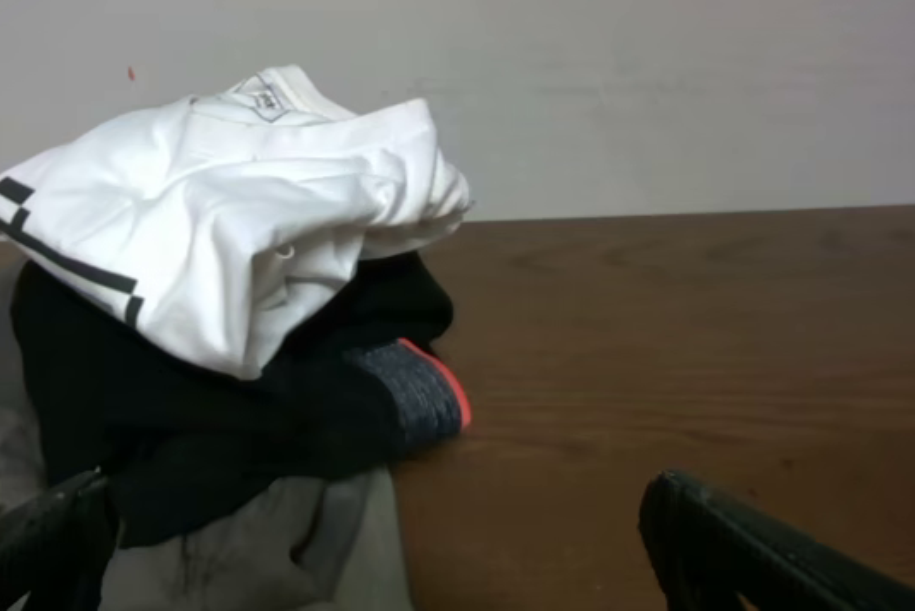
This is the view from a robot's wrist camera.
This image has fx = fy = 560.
- Give your best guess for how wide the white T-shirt is.
- I'd say 182 millimeters.
